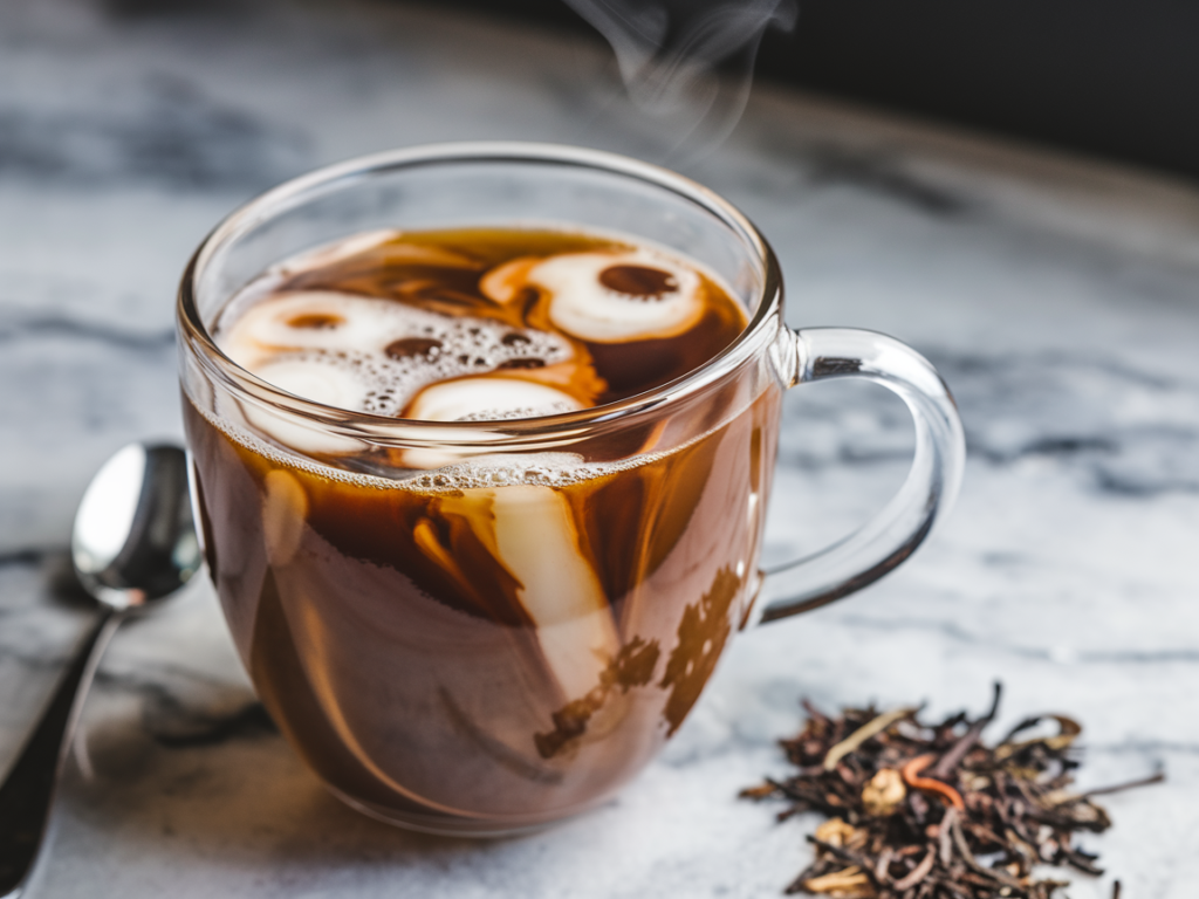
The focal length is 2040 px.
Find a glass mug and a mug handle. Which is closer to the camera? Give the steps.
Glass mug: at (556, 502), depth ≈ 27.2 cm
Mug handle: at (916, 488), depth ≈ 31.3 cm
Depths: 27.2 < 31.3
Answer: glass mug
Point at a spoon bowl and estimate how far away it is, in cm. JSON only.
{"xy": [136, 528], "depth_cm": 36.6}
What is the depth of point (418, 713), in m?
0.290
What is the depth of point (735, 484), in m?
0.292
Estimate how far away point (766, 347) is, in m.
0.290
